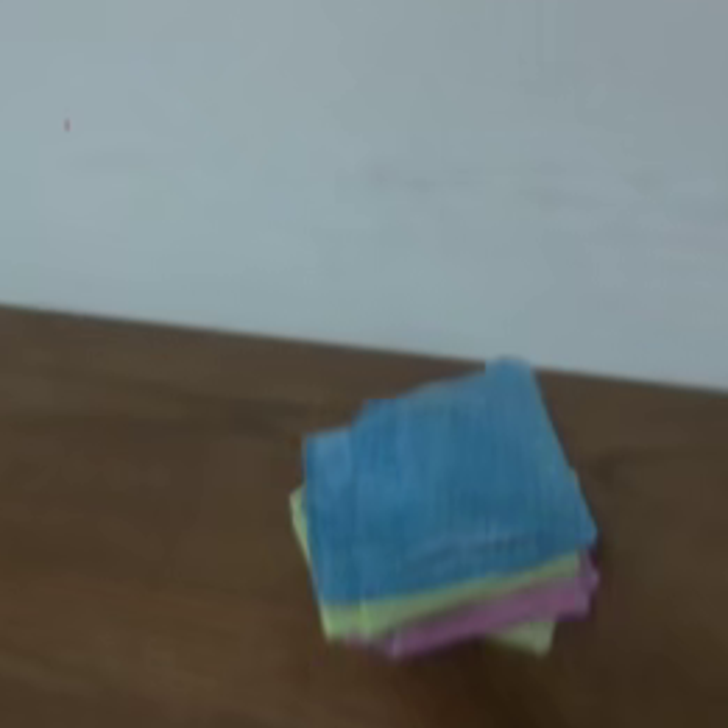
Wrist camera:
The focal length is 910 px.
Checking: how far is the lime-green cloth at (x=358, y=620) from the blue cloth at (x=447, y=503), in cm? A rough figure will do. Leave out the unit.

9

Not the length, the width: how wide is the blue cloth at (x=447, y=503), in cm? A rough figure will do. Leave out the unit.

16

